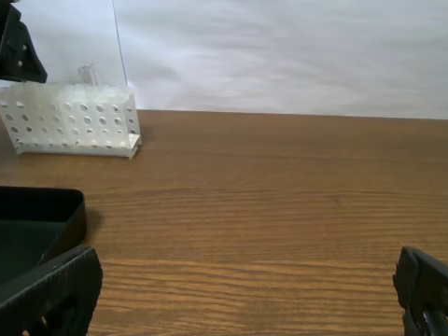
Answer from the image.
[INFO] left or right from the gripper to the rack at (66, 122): left
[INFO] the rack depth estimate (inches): 17.0
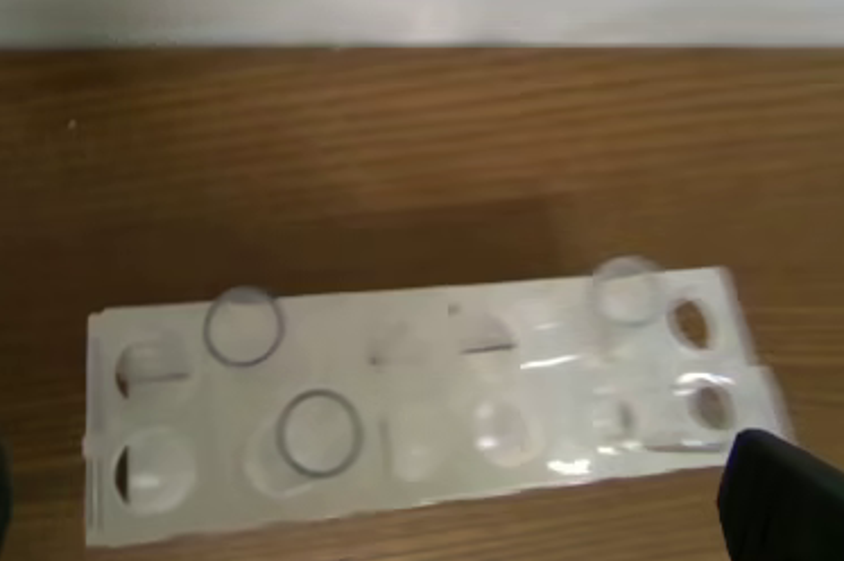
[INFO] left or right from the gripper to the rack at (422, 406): right
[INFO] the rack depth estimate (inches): 7.5
